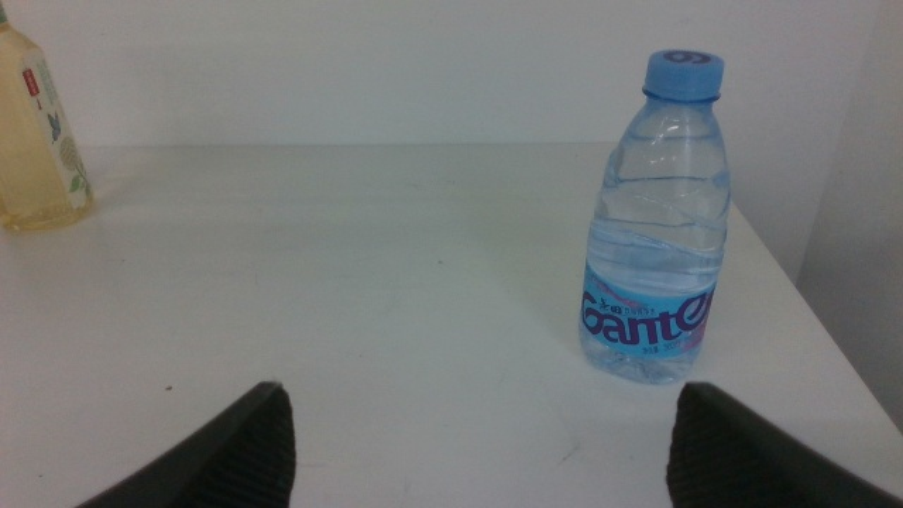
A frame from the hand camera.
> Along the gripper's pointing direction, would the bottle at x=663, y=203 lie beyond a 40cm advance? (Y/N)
N
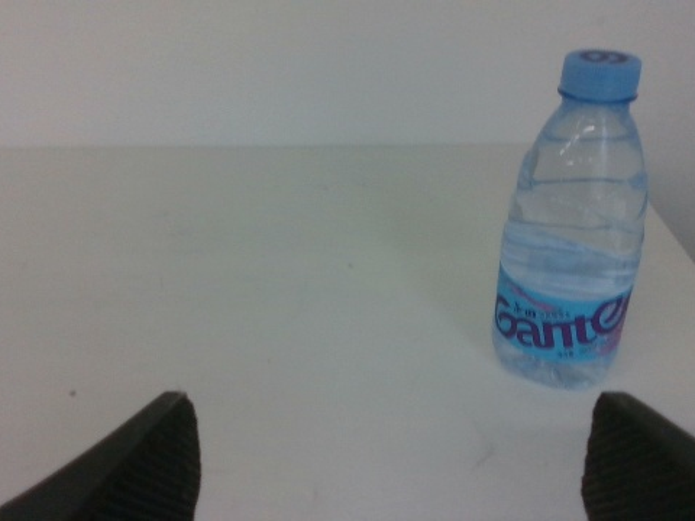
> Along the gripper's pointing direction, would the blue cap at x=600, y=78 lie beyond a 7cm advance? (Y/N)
Y
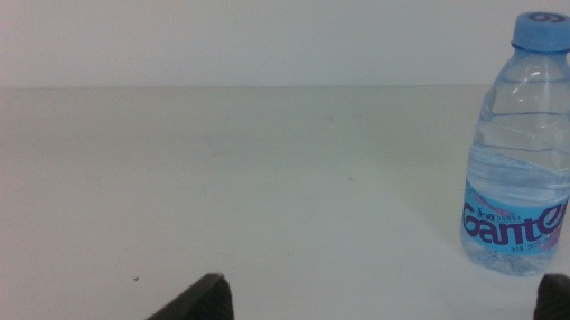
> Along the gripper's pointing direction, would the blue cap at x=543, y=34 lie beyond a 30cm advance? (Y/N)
N
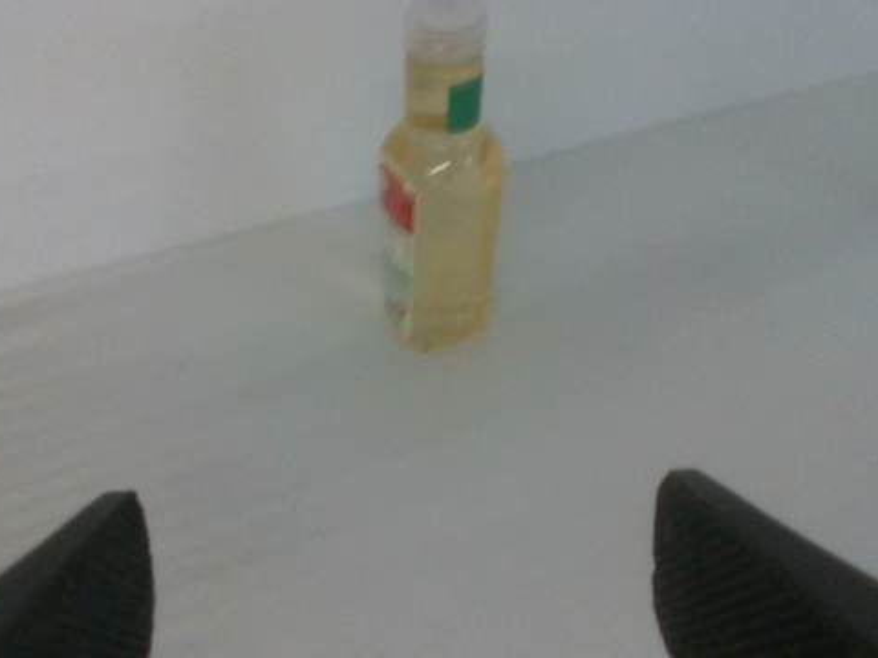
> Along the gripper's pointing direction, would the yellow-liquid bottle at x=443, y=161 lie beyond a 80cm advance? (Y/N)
N
